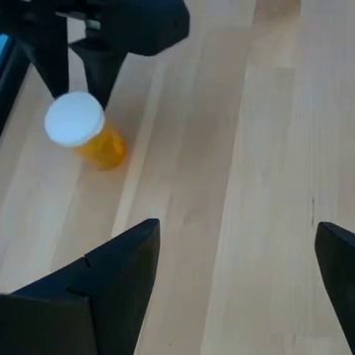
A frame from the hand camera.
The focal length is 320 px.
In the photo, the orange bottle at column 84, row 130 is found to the left of the gripper.
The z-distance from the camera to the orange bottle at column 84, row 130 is 24.1 centimetres.
